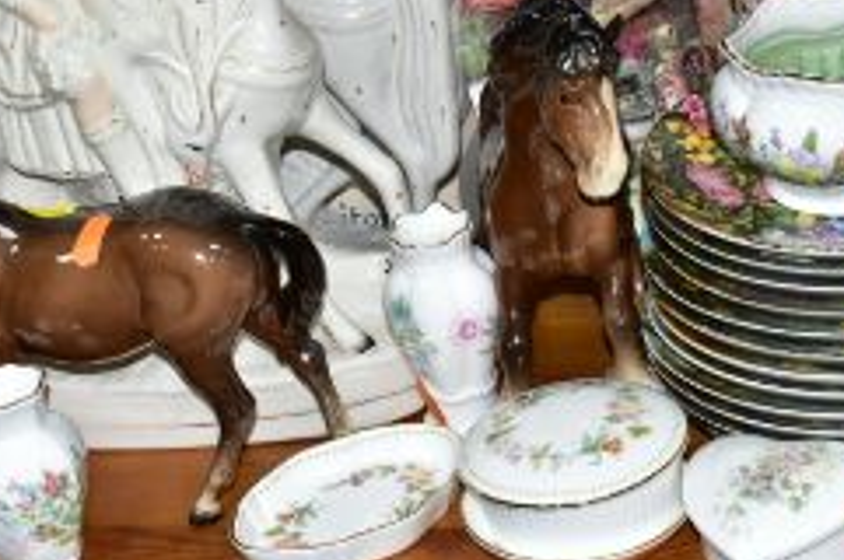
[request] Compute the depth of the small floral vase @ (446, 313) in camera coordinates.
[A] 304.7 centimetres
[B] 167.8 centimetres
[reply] B
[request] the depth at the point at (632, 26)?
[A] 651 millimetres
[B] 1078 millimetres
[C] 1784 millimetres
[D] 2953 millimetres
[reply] C
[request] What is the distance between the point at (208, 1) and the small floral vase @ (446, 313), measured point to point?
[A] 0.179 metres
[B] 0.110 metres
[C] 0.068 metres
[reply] A
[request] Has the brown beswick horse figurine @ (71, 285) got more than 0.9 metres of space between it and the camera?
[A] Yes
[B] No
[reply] A
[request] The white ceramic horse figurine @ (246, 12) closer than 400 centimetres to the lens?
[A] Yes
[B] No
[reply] A
